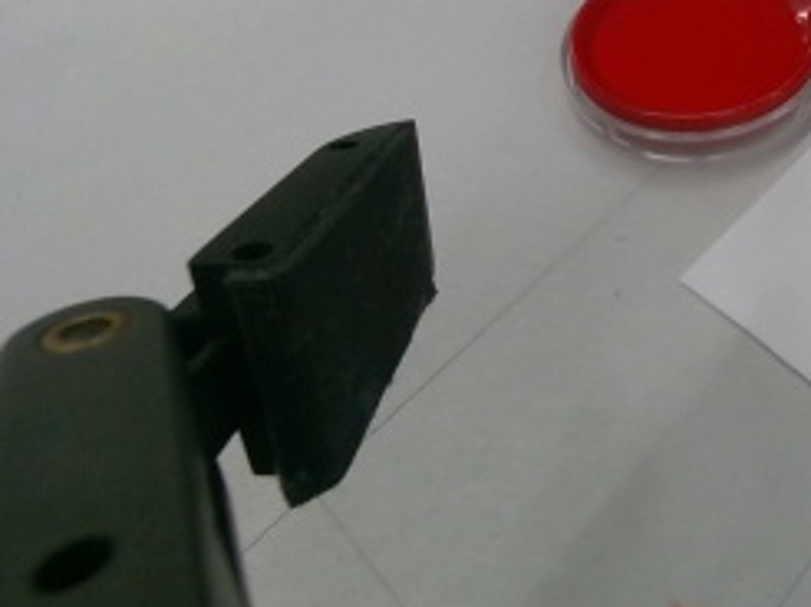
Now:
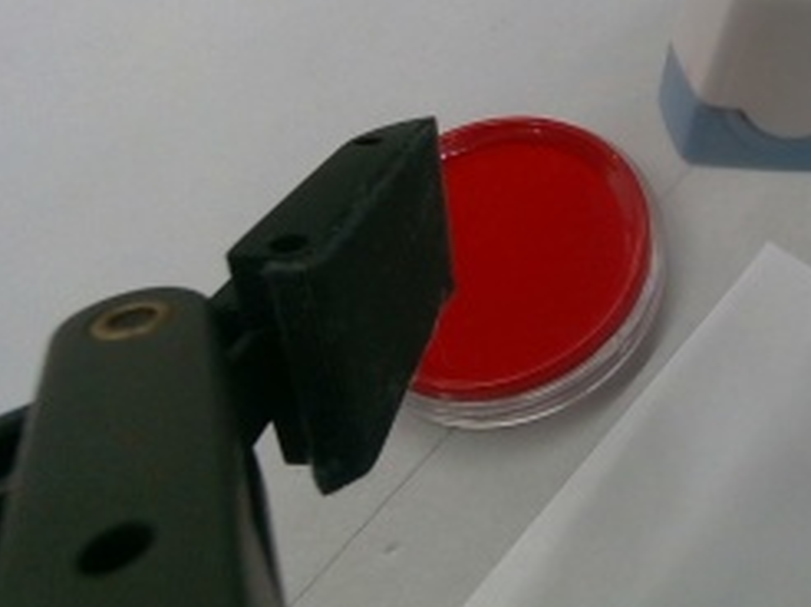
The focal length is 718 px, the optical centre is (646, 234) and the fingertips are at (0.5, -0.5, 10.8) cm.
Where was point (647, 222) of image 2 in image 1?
out of view
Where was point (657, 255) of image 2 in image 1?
out of view
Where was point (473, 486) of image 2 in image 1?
[678, 200]
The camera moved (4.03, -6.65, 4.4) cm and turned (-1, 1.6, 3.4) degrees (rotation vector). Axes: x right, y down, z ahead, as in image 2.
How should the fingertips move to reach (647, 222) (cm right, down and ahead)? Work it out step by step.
Match in image 1: out of view, so can't triangulate
Depth by eye ≈ 16.7 cm
Right of the camera = (x - centre x) * depth / focal length = (647 - 646) * 16.7 / 718 = 0.0 cm
Down from the camera = (y - centre y) * depth / focal length = (222 - 234) * 16.7 / 718 = -0.3 cm
Offset = (right, down, depth) - fingertips = (0.0, -0.3, 16.7) - (0.5, -0.5, 10.8) = (-0.5, 0.2, 5.9) cm
If I closed now, would that point be between the fingertips? no
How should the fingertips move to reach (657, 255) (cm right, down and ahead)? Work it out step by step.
Match in image 1: out of view, so can't triangulate
Depth by eye ≈ 16.8 cm
Right of the camera = (x - centre x) * depth / focal length = (657 - 646) * 16.8 / 718 = 0.3 cm
Down from the camera = (y - centre y) * depth / focal length = (255 - 234) * 16.8 / 718 = 0.5 cm
Offset = (right, down, depth) - fingertips = (0.3, 0.5, 16.8) - (0.5, -0.5, 10.8) = (-0.2, 1.0, 6.0) cm
If I closed now, would that point be between the fingertips? no
